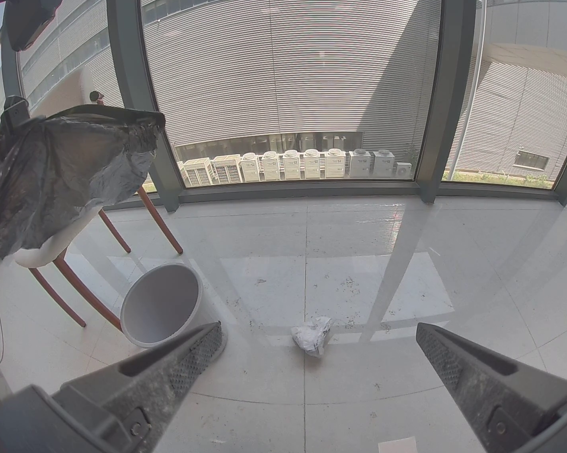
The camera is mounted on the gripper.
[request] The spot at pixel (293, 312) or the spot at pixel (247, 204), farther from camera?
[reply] spot at pixel (247, 204)
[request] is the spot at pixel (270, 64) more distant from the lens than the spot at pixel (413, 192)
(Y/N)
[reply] N
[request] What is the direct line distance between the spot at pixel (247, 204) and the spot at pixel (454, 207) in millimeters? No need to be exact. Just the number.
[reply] 1168
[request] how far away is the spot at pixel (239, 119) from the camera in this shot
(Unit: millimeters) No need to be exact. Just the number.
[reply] 982
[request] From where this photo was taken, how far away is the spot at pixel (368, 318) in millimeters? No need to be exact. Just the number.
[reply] 567
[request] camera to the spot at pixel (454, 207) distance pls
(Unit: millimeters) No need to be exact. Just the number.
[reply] 901
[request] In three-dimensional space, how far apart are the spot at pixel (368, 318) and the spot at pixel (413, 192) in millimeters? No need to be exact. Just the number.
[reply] 813
